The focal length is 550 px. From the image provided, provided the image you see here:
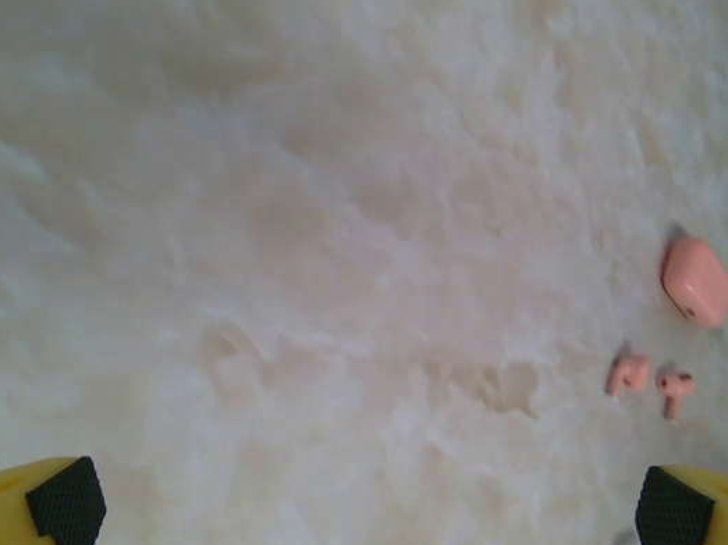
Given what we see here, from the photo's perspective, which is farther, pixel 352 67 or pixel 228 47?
pixel 352 67

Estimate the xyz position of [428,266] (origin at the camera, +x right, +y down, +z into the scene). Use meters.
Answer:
(0.028, -0.003, 0.244)

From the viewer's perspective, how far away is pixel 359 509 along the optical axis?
8.43 inches

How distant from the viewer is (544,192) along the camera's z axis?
291 millimetres

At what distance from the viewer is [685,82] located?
386 mm

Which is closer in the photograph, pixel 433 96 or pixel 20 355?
pixel 20 355

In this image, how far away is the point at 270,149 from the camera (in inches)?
8.11

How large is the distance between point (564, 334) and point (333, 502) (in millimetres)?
156

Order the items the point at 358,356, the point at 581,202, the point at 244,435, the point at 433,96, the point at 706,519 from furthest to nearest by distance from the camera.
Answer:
1. the point at 581,202
2. the point at 433,96
3. the point at 358,356
4. the point at 244,435
5. the point at 706,519

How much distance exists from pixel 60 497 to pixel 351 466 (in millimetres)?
142

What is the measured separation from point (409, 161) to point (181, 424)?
0.142 metres

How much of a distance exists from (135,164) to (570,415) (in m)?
0.243

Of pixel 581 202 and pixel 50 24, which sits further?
pixel 581 202

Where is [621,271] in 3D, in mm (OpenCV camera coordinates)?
(154, 0, 326)

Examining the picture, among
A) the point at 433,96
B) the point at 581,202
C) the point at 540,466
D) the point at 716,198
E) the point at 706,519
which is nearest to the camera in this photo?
the point at 706,519

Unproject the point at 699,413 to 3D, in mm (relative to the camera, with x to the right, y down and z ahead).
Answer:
(228, 96, 365)

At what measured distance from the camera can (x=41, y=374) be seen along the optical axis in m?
0.159

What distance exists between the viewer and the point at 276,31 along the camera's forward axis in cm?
21.1

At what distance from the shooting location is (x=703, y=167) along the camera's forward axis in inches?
15.44

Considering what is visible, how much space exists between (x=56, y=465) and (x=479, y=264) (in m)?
0.206

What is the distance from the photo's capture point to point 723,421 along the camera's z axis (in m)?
0.383

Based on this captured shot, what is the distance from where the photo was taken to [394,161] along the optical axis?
0.237m

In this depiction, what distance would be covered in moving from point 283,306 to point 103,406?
0.069 metres
